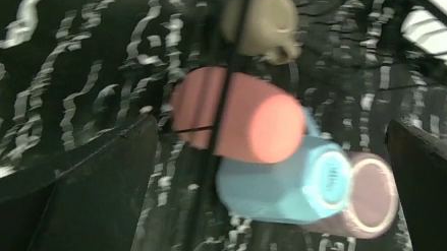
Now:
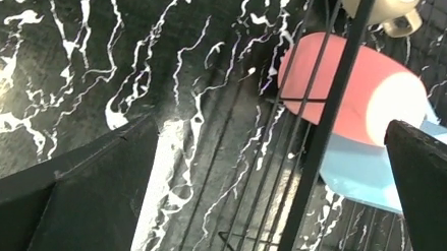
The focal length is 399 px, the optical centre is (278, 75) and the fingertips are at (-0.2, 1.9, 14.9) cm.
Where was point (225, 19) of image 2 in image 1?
[115, 63]
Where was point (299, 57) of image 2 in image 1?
[188, 91]
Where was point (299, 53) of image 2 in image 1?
[188, 87]
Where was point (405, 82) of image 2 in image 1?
[283, 104]
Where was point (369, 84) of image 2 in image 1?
[249, 109]
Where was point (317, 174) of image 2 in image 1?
[218, 200]
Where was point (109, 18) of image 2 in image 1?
out of view
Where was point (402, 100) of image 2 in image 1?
[281, 119]
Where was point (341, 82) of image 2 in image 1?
[225, 109]
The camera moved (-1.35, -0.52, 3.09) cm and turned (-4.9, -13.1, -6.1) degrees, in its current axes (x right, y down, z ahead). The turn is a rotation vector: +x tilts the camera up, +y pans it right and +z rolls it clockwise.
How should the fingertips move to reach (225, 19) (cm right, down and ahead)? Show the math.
Same point in image 1: (115, 63)
Lens distortion: small
Without the rotation = (115, 63) rotated by (4.9, 13.1, 6.1) degrees = (217, 19)
Parallax in x = 217 - 225 = -8 px, too small to triangulate
Depth ~ 35.4 cm
Right of the camera = (x - centre x) * depth / focal length = (225 - 278) * 35.4 / 399 = -4.7 cm
Down from the camera = (y - centre y) * depth / focal length = (19 - 75) * 35.4 / 399 = -5.0 cm
Offset = (right, down, depth) - fingertips = (-4.7, -5.0, 35.4) - (-0.2, 1.9, 14.9) = (-4.5, -6.9, 20.5) cm
Between the fingers? no
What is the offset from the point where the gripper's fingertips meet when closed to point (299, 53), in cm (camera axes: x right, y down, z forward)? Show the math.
Same point in image 1: (188, 87)
Lens distortion: small
Without the rotation = (188, 87) rotated by (4.9, 13.1, 6.1) degrees = (282, 48)
Parallax in x = 282 - 299 = -17 px
Pixels from centre = 282 - 278 = 4 px
Depth = (focal length * move right - pixels from centre * move ahead) / parallax = (399 * (-1.35) - 4 * 3.09) / (-17) = (-538.65 - 12.36) / (-17) = -551.01 / (-17) = 32.4 cm
Right of the camera = (x - centre x) * depth / focal length = (299 - 278) * 32.4 / 399 = 1.7 cm
Down from the camera = (y - centre y) * depth / focal length = (53 - 75) * 32.4 / 399 = -1.8 cm
Offset = (right, down, depth) - fingertips = (1.7, -1.8, 32.4) - (-0.2, 1.9, 14.9) = (1.9, -3.7, 17.5) cm
Between the fingers? no
